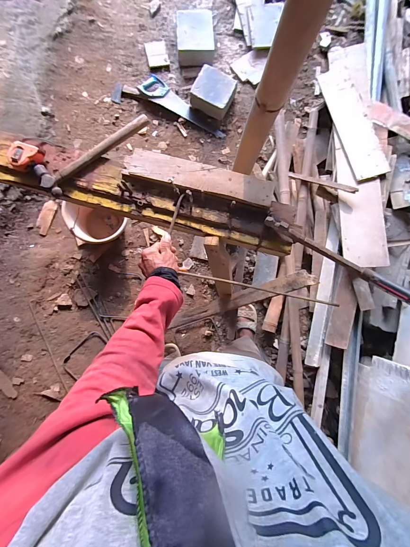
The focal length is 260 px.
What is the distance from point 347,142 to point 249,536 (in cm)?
164.3

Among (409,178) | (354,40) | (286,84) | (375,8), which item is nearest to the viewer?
(286,84)

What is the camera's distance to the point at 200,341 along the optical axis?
4.658ft

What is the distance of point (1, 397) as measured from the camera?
1405 millimetres

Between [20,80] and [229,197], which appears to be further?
[20,80]

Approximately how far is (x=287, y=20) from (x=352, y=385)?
1379 mm

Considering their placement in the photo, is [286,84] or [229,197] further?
[229,197]

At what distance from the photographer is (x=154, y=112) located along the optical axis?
1.566 meters

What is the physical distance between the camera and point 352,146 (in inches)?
52.74

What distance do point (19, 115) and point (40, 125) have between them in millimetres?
107

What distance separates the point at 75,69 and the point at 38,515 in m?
2.046

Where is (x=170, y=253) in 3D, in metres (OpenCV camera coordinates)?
(-0.071, -0.040, 0.542)

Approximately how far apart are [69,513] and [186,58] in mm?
2001

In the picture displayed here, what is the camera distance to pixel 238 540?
0.305 ft

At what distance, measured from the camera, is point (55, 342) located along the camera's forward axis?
4.482 feet

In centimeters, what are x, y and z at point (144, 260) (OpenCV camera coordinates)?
(-12.2, -2.5, 52.7)

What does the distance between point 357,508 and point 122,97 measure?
1.934 meters

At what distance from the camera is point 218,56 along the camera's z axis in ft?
5.400

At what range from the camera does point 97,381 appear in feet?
1.160

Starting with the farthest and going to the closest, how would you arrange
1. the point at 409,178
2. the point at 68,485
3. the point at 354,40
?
the point at 354,40
the point at 409,178
the point at 68,485

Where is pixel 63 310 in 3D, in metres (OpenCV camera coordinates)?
(-0.753, 0.196, 1.403)

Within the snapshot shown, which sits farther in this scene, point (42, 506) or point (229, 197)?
point (229, 197)

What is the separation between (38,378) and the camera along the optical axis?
1.370 metres
